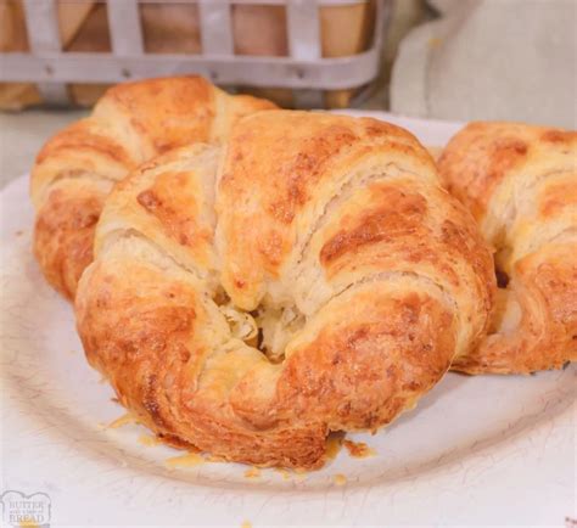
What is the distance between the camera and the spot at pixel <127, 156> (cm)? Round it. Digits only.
45
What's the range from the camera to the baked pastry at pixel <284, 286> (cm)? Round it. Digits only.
38
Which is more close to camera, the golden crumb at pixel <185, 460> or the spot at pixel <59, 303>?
golden crumb at pixel <185, 460>
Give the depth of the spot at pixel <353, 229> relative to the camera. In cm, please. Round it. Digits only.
37
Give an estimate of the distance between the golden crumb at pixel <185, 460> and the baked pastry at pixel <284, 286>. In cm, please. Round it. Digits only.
6
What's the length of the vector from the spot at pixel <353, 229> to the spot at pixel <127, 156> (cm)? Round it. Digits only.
12
